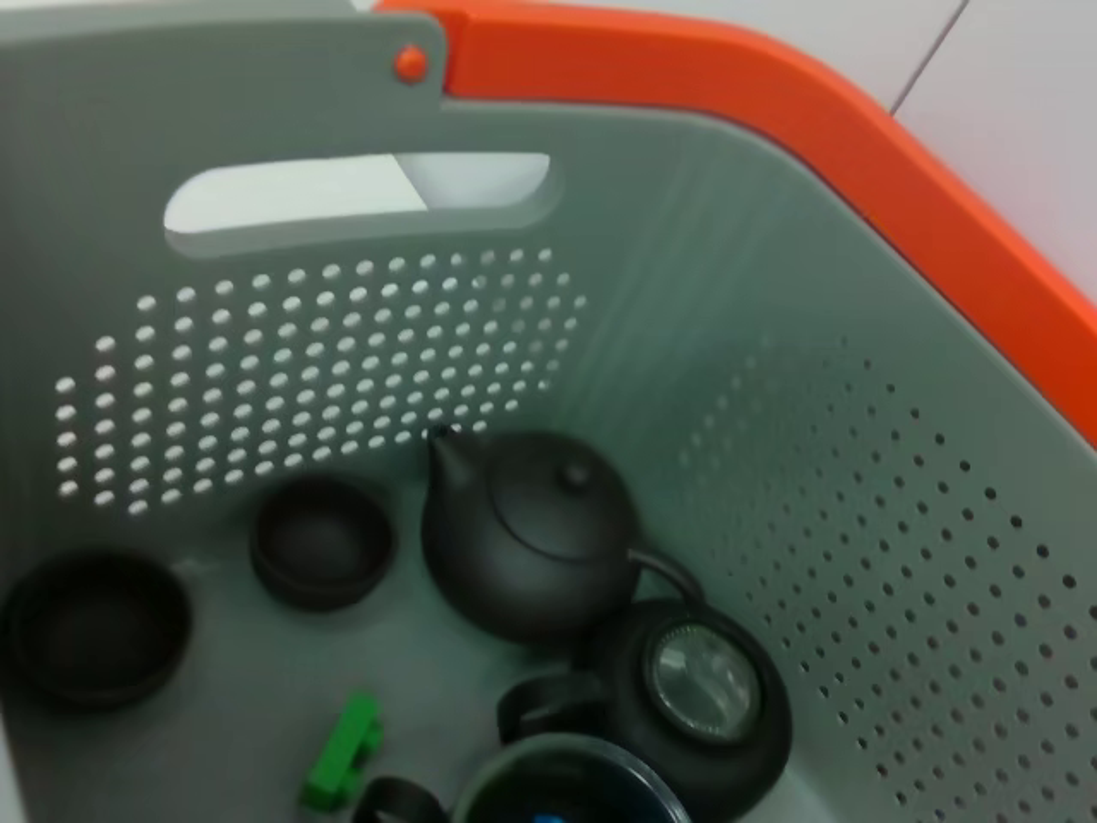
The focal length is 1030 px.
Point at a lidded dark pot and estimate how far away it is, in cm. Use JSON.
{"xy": [695, 688], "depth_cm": 33.7}
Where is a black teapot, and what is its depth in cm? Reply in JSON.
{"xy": [528, 537], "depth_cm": 33.8}
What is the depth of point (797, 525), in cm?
34.8
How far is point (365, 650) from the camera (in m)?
0.342
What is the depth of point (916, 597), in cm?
31.7
